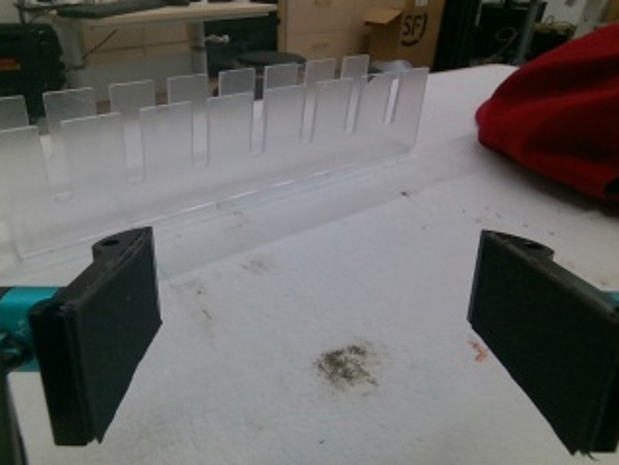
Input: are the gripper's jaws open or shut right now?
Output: open
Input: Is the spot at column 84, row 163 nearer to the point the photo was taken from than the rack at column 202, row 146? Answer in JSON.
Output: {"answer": true}
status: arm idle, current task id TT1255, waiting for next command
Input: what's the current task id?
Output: the current task id is TT1255.
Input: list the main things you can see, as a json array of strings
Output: ["gripper jaws", "clear slotted rack", "red fabric item", "white surface", "dark smudge", "cardboard box", "drawers"]
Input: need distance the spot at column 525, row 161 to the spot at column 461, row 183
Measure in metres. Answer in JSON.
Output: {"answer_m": 0.048}
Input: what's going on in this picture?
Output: two black gripper jaws are over a stained white surface, with a clear slotted plastic rack on the left and something red and fabric-like on the right.
